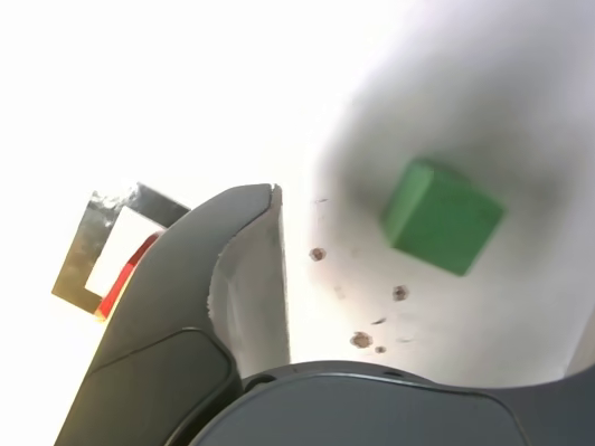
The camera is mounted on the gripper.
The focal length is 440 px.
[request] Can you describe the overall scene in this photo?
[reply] A dark grey gripper reaches in from the bottom and left over a bright white surface with a few small brownish holes or spots. A green cube sits on the right in a soft shadow. On the left, partly hidden behind the gripper, is a dark square outline with a white middle and something red at its edge.
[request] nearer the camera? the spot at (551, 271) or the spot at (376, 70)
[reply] the spot at (376, 70)
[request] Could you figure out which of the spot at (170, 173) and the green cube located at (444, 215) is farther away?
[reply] the spot at (170, 173)
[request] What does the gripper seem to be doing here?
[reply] It seems to be approaching a block to pick it up.
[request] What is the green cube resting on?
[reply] A white surface
